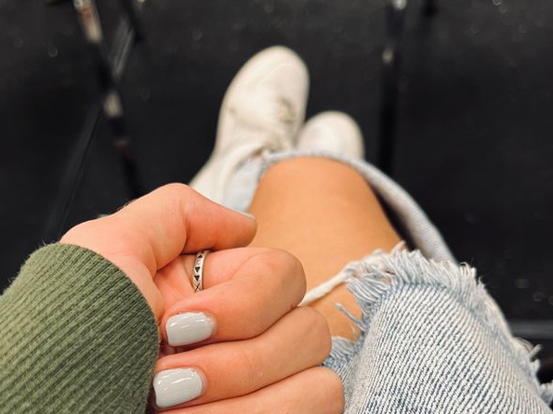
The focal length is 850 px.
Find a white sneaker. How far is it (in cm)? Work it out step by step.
Location: (256, 116)
Endpoints: (206, 196), (296, 55)
Size in the image = √((296 − 206)² + (196 − 55)²) = 167 px
Real size ≈ 19.0 cm
Depth = focal length × real size / size in the image = 850 × 19.0 / 167 = 96.7 cm
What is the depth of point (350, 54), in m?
1.12
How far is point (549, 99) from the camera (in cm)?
101.1
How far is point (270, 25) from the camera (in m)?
1.18
